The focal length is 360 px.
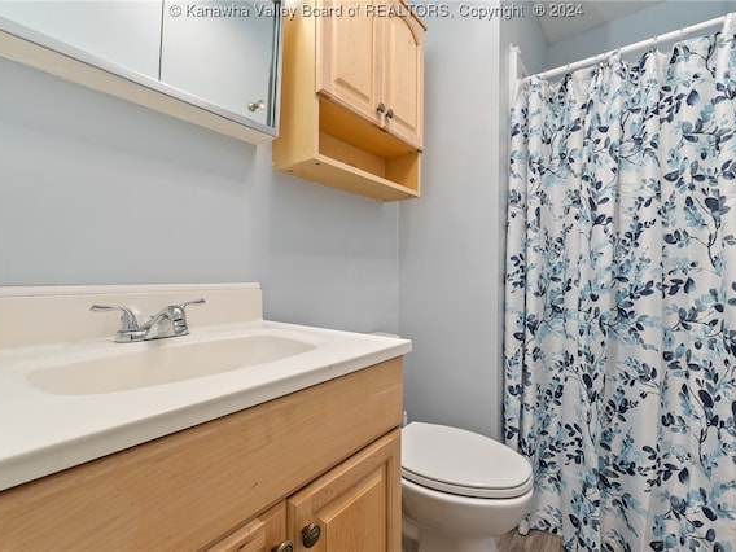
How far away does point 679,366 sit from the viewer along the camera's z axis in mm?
1195

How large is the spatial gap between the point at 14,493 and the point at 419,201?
5.12 feet

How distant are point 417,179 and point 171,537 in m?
1.33

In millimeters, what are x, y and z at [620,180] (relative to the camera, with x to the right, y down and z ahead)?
(928, -350, 1305)

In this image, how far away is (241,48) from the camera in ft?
3.36

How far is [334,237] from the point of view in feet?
4.51

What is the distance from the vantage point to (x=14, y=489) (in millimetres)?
301

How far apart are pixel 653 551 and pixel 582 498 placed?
0.24m

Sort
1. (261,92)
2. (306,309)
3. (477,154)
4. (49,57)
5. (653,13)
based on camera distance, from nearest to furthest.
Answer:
(49,57) → (261,92) → (306,309) → (477,154) → (653,13)

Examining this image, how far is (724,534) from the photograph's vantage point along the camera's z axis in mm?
1086

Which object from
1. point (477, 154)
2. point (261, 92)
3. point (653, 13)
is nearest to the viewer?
point (261, 92)

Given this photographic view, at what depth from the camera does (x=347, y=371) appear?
61 centimetres

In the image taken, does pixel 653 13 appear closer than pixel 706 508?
No

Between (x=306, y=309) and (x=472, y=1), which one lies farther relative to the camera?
(x=472, y=1)

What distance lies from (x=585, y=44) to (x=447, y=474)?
2.30 m

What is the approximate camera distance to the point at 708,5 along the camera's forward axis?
1.67 metres

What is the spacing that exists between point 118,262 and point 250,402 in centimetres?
58

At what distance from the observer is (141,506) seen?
380 millimetres

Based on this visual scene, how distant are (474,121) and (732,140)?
0.84 metres

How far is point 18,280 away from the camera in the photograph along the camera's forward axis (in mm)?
695

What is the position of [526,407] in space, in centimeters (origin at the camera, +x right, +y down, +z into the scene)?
(64, 53, 143)

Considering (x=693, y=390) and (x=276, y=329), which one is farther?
(x=693, y=390)

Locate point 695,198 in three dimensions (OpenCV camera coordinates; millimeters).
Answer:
(1092, -257, 1178)
